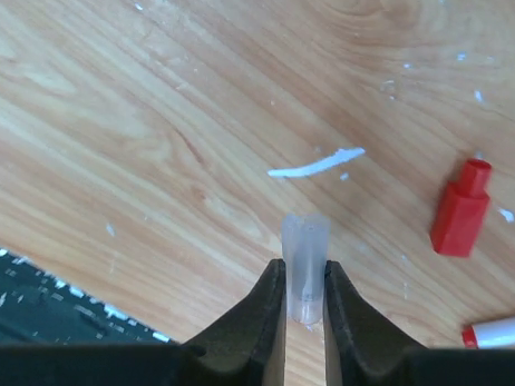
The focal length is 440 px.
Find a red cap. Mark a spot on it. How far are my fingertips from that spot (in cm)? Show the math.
Where the fingertips would meet: at (291, 270), depth ≈ 14.9 cm
Red cap: at (465, 199), depth ≈ 14.2 cm
Forward = object depth − fingertip depth = 14.2 − 14.9 = -0.7 cm
Right of the fingertips ≈ 5.7 cm
Down from the fingertips ≈ -2.4 cm
Total distance = √(forward² + right² + down²) = √((-0.7)² + 5.7² + (-2.4)²) = 6.2 cm
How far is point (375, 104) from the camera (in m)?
0.14
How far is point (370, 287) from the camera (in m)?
0.18
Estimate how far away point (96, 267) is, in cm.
17.9
